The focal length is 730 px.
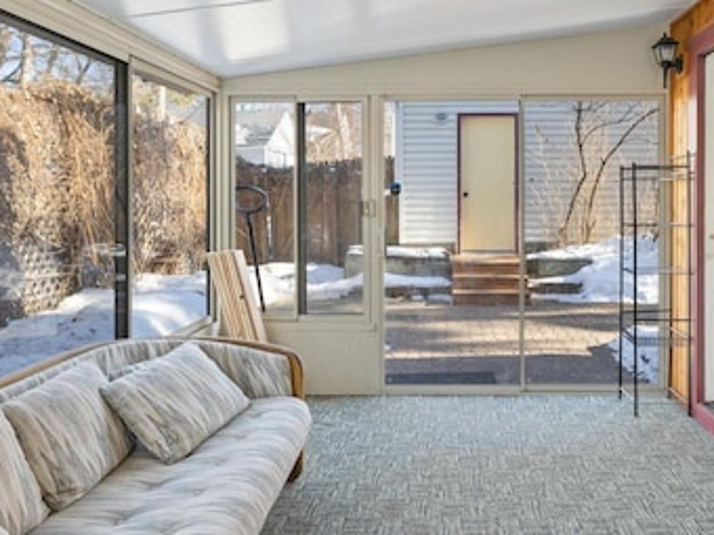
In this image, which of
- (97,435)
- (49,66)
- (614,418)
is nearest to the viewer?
(97,435)

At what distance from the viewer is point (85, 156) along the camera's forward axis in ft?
12.0

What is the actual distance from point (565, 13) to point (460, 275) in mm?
2026

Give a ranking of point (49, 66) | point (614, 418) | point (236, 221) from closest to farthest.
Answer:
point (49, 66) → point (614, 418) → point (236, 221)

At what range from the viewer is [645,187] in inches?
191

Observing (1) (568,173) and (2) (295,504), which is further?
(1) (568,173)

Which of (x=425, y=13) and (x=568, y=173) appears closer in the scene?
(x=425, y=13)

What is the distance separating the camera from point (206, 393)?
325 centimetres

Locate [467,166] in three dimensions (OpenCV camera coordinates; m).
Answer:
(0.80, -0.73, 5.16)

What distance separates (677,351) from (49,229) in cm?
387

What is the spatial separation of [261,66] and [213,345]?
206 cm

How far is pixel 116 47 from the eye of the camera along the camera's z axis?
3832 mm

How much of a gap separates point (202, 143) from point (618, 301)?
10.3 feet

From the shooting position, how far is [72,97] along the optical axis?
3.54 m

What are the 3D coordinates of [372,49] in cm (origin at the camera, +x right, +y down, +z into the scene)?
(11, -143, 468)

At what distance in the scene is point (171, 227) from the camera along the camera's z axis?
4.59 m

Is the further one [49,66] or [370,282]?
[370,282]

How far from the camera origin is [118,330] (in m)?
4.04

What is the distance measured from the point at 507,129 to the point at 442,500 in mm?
2753

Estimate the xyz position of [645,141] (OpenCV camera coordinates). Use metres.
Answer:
(2.03, -0.88, 4.84)

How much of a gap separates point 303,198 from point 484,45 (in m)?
1.68

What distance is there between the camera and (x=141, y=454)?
3029 mm

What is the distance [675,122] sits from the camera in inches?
185
